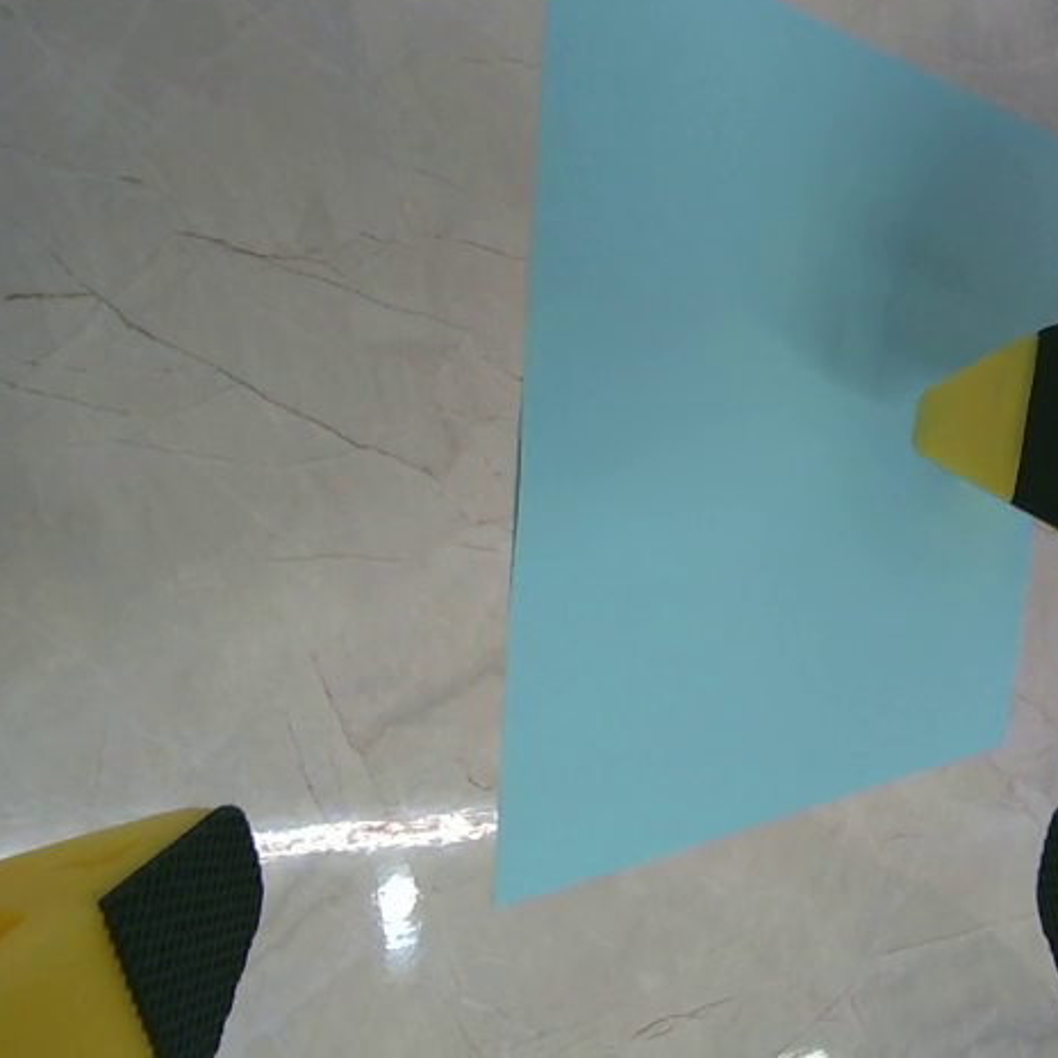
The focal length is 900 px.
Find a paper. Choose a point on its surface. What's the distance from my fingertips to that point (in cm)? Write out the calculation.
Where the fingertips would meet: at (645, 852), depth ≈ 9.3 cm
Paper: at (765, 608), depth ≈ 22.2 cm
Forward = object depth − fingertip depth = 22.2 − 9.3 = 12.9 cm
Right of the fingertips ≈ 3.1 cm
Down from the fingertips ≈ -1.2 cm
Distance = √(forward² + right² + down²) = √(12.9² + 3.1² + (-1.2)²) = 13.3 cm
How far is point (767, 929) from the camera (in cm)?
24.0
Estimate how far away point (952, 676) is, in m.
0.278
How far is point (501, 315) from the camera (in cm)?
16.7
